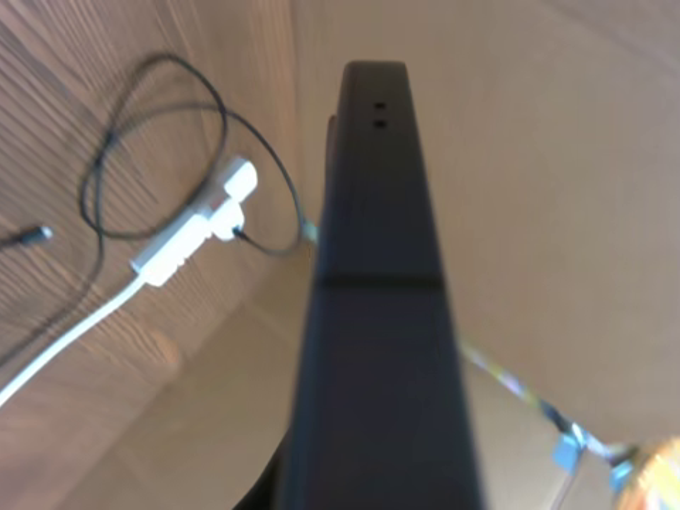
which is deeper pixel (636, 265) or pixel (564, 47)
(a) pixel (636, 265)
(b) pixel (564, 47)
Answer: (a) pixel (636, 265)
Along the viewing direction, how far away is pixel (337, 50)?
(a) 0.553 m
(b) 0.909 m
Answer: (a) 0.553 m
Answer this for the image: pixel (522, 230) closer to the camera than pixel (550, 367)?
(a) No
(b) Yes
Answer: (b) Yes
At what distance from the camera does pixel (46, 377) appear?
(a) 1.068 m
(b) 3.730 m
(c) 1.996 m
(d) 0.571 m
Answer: (d) 0.571 m
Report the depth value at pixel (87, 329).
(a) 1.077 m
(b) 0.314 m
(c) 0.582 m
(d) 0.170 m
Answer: (c) 0.582 m
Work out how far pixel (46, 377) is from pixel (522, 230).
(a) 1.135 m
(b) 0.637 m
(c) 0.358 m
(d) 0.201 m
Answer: (b) 0.637 m
